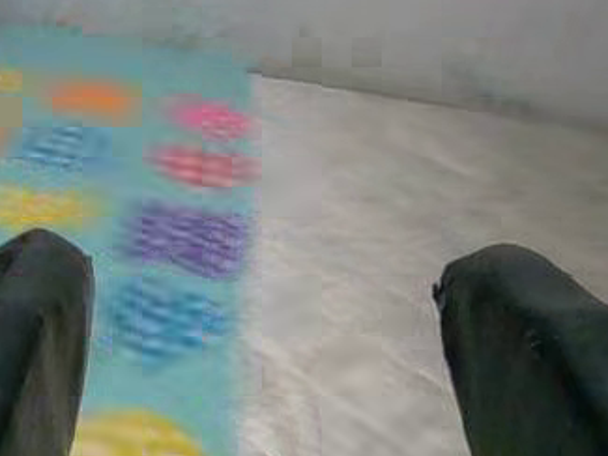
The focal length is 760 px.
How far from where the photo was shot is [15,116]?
3.267ft

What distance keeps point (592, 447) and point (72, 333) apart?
0.054 meters

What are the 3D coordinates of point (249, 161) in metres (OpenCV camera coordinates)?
(-0.076, -0.091, 1.049)

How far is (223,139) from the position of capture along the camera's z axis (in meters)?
1.094

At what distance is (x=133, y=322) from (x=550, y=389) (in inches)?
25.87

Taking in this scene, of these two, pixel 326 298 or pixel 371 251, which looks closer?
pixel 326 298

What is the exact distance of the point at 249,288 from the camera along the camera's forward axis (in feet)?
2.615

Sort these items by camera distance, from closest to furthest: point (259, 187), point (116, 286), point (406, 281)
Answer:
1. point (116, 286)
2. point (406, 281)
3. point (259, 187)

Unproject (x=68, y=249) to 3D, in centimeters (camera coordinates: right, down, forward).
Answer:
(-2.9, 0.3, 9.0)

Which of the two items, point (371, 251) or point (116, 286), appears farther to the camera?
point (371, 251)

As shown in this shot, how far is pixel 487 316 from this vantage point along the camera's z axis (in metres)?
0.091

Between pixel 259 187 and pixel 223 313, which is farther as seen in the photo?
pixel 259 187

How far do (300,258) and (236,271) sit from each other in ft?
0.294

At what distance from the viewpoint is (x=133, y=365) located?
0.653m

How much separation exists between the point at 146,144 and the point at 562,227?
58.0 centimetres

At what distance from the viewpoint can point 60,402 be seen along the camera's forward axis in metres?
0.080

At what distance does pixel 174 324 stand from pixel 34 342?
2.167 feet

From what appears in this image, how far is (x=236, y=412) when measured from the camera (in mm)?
643

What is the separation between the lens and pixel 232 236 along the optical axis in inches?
34.40

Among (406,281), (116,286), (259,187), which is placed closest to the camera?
(116,286)

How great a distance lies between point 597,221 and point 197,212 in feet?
1.926

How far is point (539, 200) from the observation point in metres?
1.161

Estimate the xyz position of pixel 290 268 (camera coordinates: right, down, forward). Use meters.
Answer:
(-0.016, 0.045, 0.854)
